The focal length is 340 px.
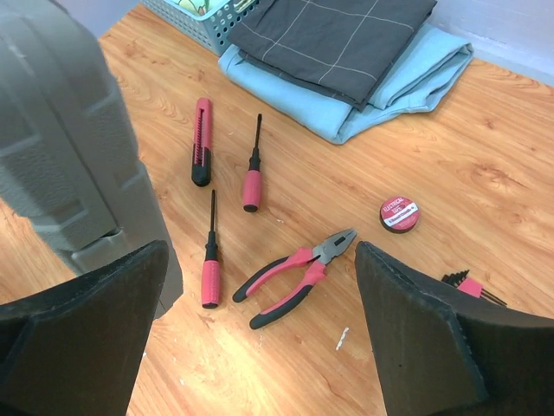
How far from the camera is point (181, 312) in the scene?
412 mm

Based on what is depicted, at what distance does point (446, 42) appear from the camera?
0.446 metres

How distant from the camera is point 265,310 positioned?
0.374 meters

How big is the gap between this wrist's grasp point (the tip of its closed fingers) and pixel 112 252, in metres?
0.063

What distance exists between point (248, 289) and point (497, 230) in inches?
11.21

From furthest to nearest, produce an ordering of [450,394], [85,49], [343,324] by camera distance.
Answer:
[343,324] → [85,49] → [450,394]

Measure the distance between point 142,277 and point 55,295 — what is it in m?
0.038

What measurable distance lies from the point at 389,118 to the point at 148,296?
0.409 metres

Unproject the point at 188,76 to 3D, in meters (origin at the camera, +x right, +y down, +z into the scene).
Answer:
(-0.149, -0.223, 0.581)

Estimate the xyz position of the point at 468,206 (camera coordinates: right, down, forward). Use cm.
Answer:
(22.4, 0.1, 38.6)

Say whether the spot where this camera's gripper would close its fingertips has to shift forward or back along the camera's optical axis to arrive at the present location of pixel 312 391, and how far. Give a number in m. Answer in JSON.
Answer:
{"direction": "forward", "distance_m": 0.197}

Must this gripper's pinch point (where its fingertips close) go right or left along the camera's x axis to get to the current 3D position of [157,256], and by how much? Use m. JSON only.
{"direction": "left", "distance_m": 0.042}

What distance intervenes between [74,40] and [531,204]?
443 mm

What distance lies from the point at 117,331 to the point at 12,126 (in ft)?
0.213

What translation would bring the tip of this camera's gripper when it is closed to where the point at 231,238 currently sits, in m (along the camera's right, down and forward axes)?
(-0.049, 0.023, 0.288)

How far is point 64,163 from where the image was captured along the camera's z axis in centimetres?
10.4

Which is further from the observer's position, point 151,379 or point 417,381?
point 151,379

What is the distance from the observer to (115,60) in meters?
0.648

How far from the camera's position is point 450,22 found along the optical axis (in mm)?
478

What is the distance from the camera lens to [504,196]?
381 millimetres

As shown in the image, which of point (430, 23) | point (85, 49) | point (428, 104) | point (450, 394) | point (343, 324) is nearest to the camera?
point (450, 394)

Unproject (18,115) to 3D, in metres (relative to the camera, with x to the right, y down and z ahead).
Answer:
(-0.067, -0.024, 0.088)

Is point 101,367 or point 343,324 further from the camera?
point 343,324

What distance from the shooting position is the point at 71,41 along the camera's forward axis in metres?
0.090

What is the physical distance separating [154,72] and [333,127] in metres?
0.365

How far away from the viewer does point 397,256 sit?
381 mm

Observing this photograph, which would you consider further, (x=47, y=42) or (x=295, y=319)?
(x=295, y=319)
